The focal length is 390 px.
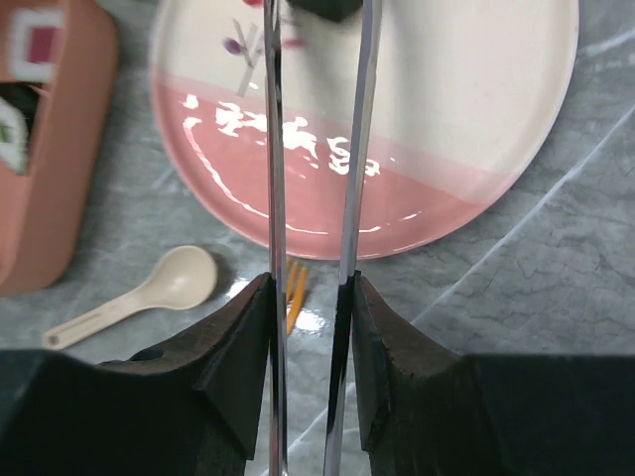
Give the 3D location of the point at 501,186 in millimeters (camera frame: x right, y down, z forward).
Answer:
(77, -21, 170)

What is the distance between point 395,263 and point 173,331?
133mm

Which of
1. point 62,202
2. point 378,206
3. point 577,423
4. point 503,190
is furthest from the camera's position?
point 62,202

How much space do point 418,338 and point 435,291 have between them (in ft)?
0.38

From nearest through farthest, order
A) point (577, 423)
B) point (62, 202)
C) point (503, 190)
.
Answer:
1. point (577, 423)
2. point (503, 190)
3. point (62, 202)

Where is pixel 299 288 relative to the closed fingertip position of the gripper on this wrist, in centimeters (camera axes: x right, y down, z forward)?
(-0.8, 0.9, 5.5)

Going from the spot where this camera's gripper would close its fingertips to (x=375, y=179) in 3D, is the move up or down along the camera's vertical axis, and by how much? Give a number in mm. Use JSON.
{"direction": "up", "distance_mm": 46}

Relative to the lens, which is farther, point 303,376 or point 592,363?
point 303,376

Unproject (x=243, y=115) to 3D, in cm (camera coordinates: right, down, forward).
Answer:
(-4.4, -6.4, 20.8)

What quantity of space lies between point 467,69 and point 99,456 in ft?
0.65

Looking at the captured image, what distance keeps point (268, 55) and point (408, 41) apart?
0.07 meters

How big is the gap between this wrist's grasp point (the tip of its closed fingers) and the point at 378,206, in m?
0.06

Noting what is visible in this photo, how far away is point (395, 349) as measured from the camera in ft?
0.26

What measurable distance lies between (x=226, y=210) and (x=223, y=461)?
0.488ft

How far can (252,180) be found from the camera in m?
0.21

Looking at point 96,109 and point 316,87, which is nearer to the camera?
point 316,87

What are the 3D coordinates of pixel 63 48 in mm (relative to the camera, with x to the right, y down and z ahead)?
(-132, -94, 194)

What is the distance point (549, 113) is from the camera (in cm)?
16.7

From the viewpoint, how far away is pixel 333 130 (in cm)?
19.7

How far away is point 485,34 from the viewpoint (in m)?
0.18

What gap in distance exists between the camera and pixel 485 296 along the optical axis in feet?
0.61

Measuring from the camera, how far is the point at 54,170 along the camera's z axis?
0.676 feet

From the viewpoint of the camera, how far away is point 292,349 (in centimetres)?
20.8

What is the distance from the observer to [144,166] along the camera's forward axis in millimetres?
231

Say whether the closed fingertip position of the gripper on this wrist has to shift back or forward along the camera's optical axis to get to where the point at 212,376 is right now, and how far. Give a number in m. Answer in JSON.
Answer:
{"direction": "back", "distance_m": 0.094}

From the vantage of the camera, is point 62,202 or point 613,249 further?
point 62,202

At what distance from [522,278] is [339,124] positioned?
11.5 centimetres
